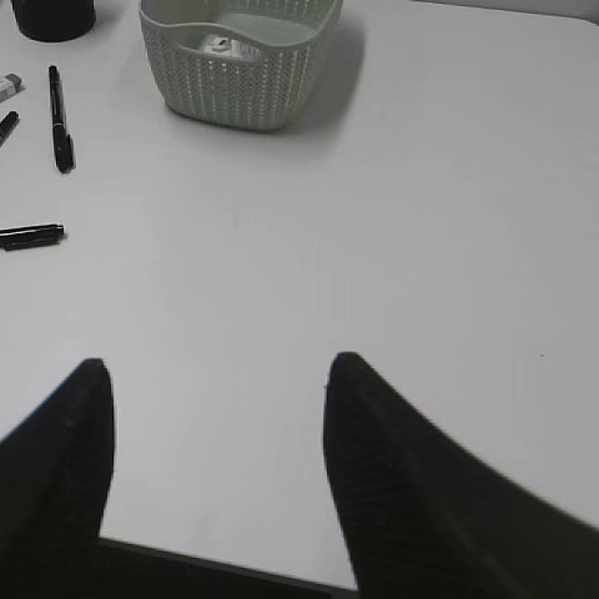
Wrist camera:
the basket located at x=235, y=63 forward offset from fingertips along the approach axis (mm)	385
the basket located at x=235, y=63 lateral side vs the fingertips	right
